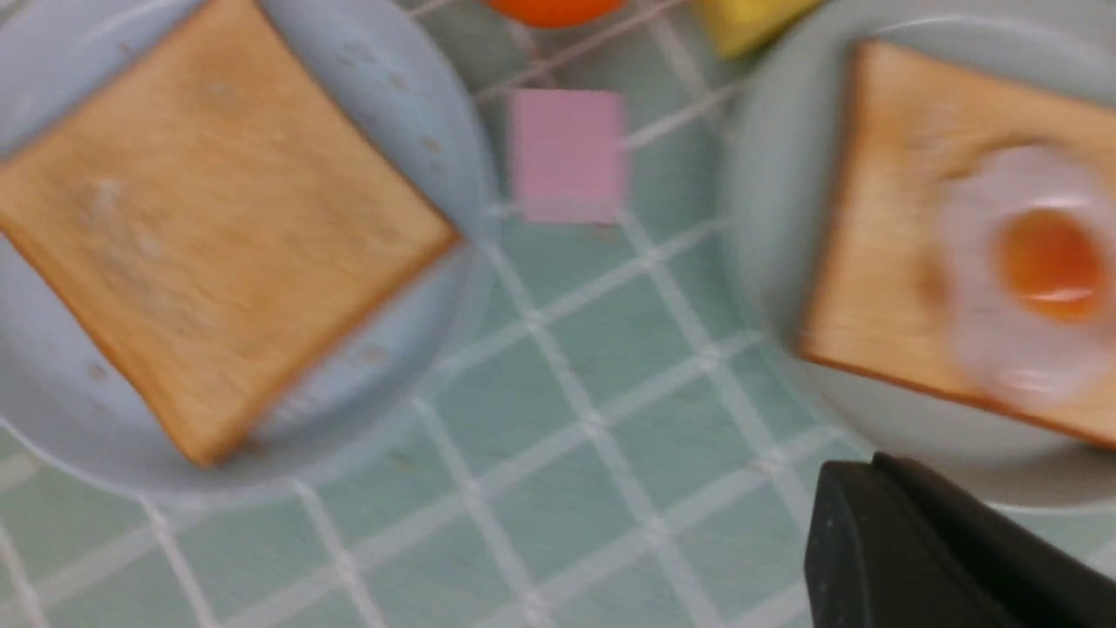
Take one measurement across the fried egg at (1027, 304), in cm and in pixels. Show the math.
Physical span ≈ 8.7 cm
Edge pixels: (1027, 146), (1027, 411)
Apparent span = 411 - 146 = 265 px
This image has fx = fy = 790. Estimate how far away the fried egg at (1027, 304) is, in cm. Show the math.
Depth = focal length · physical span / apparent span = 790 · 8.7 / 265 = 25.9 cm
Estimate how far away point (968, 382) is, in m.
0.24
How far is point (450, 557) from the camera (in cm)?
25.9
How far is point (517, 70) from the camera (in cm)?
28.9
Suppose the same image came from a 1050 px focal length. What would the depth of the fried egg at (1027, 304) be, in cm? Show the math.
Depth = focal length · physical span / apparent span = 1050 · 8.7 / 265 = 34.5 cm
